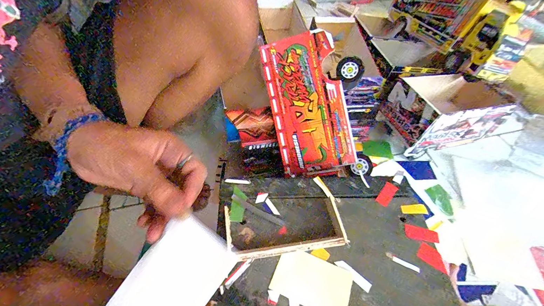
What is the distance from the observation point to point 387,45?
0.813 metres

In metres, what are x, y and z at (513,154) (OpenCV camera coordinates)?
(0.645, 0.005, 0.654)

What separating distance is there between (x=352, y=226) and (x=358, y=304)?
3.48 inches

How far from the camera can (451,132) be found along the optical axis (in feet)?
1.818

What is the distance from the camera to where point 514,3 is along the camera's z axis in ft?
1.503

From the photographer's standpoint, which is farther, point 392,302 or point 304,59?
point 304,59

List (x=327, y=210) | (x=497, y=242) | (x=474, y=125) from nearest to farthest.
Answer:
1. (x=327, y=210)
2. (x=497, y=242)
3. (x=474, y=125)

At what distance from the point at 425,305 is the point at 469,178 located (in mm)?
572

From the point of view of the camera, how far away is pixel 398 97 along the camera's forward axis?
54.4 cm

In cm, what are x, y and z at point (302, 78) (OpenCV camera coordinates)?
(5.6, -13.7, 45.0)

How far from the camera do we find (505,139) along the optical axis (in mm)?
708

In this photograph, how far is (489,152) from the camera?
679 millimetres

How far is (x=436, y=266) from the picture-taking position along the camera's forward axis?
297mm

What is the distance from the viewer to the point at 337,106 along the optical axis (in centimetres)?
44.3

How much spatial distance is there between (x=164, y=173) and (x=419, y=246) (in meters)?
0.317

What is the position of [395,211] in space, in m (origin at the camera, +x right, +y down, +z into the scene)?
(0.170, 0.081, 0.337)

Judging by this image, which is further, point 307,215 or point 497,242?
point 497,242

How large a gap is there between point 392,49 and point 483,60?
0.325 metres

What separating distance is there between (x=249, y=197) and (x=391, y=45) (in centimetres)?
77.0

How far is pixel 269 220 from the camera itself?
316 millimetres

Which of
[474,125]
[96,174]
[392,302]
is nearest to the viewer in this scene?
[96,174]

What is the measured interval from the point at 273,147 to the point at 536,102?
74.6 cm

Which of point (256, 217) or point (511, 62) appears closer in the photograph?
point (256, 217)
